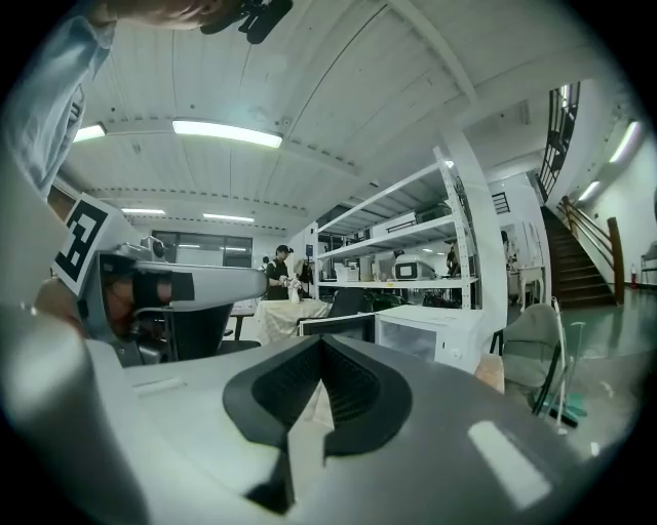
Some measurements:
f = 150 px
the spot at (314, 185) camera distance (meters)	2.87
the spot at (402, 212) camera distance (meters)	1.75
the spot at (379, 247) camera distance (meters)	1.77
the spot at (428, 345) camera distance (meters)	0.66
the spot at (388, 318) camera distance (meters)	0.62
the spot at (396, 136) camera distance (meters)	1.67
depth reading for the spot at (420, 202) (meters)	1.47
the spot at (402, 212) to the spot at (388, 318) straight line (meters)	1.55
